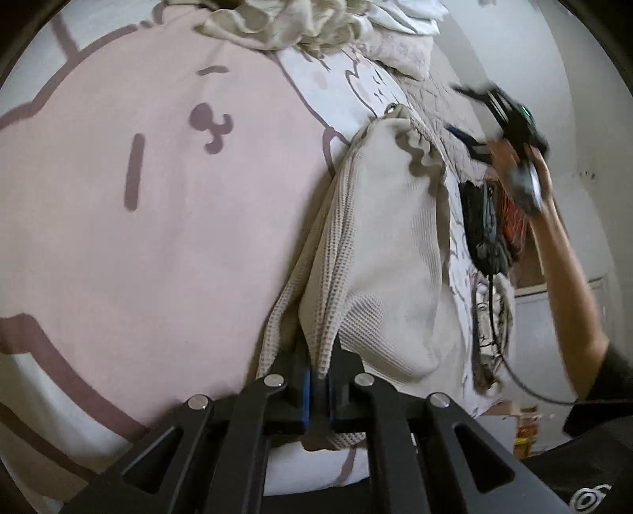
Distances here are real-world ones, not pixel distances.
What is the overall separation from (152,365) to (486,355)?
63.3 centimetres

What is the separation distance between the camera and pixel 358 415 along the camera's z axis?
0.067 m

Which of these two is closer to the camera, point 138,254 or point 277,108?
point 138,254

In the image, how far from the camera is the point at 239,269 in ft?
0.372

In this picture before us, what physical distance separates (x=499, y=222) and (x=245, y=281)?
0.811 metres

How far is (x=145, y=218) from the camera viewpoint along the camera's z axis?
8.0 centimetres

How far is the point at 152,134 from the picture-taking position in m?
0.085

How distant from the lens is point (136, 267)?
7.5 cm

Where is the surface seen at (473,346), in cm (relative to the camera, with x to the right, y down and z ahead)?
(41.8, 19.7, 49.9)

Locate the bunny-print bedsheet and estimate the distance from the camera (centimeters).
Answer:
(158,237), 8.4 centimeters

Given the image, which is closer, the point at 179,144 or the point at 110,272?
the point at 110,272

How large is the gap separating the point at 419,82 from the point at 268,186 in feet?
2.628

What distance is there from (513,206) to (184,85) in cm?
93.4

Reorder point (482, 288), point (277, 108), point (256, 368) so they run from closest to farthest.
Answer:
point (256, 368) → point (277, 108) → point (482, 288)

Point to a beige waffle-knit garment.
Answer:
[380, 253]

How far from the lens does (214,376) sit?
0.301 ft

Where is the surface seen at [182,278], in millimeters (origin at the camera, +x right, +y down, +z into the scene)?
(-53, 4, 90)

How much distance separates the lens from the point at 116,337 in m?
0.065

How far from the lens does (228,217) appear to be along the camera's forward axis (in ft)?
0.372
